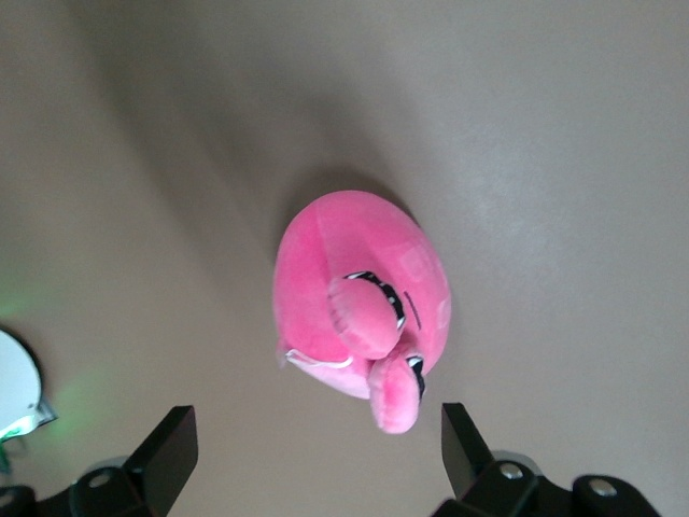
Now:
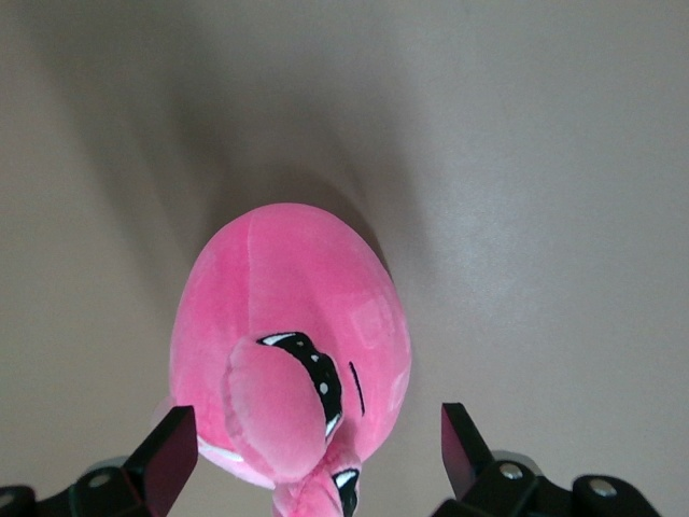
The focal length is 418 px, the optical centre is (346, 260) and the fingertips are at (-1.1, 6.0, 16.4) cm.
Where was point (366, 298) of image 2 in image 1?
[408, 247]
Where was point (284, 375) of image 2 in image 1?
[367, 292]
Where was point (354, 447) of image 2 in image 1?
[417, 346]
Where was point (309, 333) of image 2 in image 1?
[374, 272]
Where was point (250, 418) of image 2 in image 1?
[351, 317]
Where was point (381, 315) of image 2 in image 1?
[421, 257]
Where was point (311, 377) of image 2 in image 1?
[383, 293]
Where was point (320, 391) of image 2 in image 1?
[390, 301]
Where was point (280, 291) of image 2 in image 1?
[348, 250]
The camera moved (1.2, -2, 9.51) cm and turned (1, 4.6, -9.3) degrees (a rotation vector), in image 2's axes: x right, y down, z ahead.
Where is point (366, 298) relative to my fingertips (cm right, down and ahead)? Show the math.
Same point in image 1: (408, 247)
Lens distortion: small
Without the rotation = (408, 247) rotated by (-1, -4.6, 9.3) degrees = (375, 262)
Disparity in y = 262 - 298 = -36 px
Pixels from centre = 262 - 260 = 2 px
Depth = (focal length · move down - pixels from centre · move ahead) / disparity = (418 · (-2) - 2 · 9.51) / (-36) = (-836 - 19.02) / (-36) = -855.02 / (-36) = 23.8 cm
Right of the camera = (x - centre x) · depth / focal length = (366 - 346) · 23.8 / 418 = 1.1 cm
Down from the camera = (y - centre y) · depth / focal length = (298 - 260) · 23.8 / 418 = 2.2 cm
From the fingertips = (right, down, depth) - fingertips = (1.1, 2.2, 23.8) - (-1.1, 6.0, 16.4) = (2.2, -3.8, 7.4) cm
Between the fingers? no
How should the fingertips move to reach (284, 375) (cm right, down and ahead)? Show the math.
Same point in image 1: (367, 292)
Lens distortion: small
Without the rotation = (367, 292) rotated by (-1, -4.6, 9.3) degrees = (328, 300)
Disparity in y = 300 - 375 = -75 px
Pixels from centre = 300 - 260 = 40 px
Depth = (focal length · move down - pixels from centre · move ahead) / disparity = (418 · (-2) - 40 · 9.51) / (-75) = (-836 - 380.4) / (-75) = -1216.4 / (-75) = 16.2 cm
Right of the camera = (x - centre x) · depth / focal length = (284 - 346) · 16.2 / 418 = -2.4 cm
Down from the camera = (y - centre y) · depth / focal length = (375 - 260) · 16.2 / 418 = 4.5 cm
From the fingertips = (right, down, depth) - fingertips = (-2.4, 4.5, 16.2) - (-1.1, 6.0, 16.4) = (-1.3, -1.5, -0.2) cm
Between the fingers? maybe
